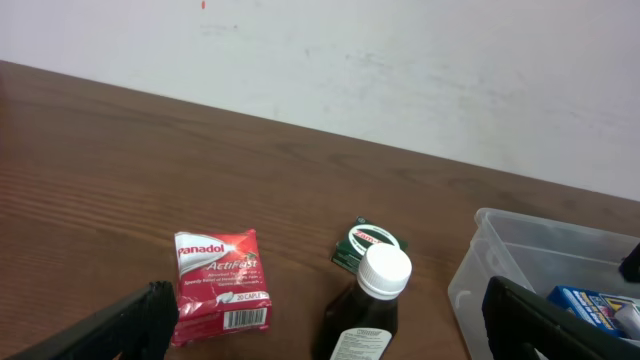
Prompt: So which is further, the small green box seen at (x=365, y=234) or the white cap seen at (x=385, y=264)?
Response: the small green box

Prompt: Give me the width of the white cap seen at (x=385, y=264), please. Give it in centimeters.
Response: roughly 3cm

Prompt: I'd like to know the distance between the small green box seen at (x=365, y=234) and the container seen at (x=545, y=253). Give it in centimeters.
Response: roughly 18cm

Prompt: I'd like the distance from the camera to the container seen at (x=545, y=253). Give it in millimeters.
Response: roughly 313mm

